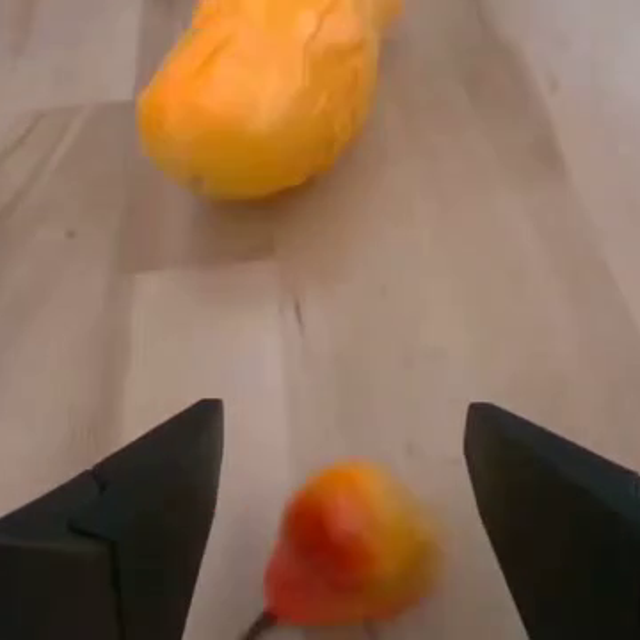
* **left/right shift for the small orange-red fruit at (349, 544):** left by 2 mm
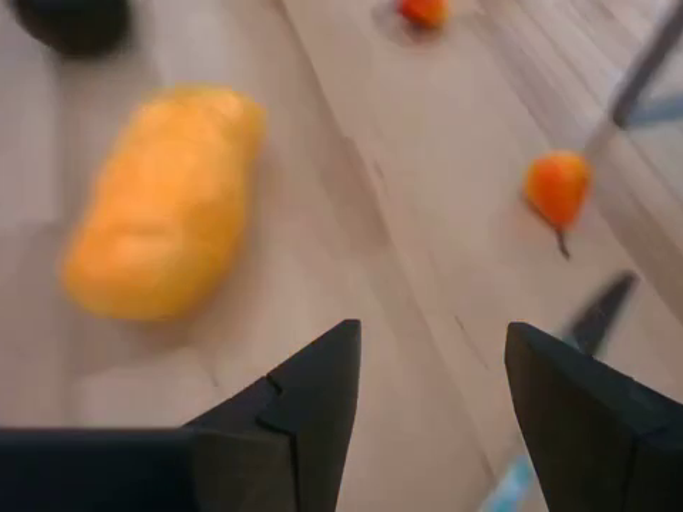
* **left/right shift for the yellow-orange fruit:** left by 93 mm
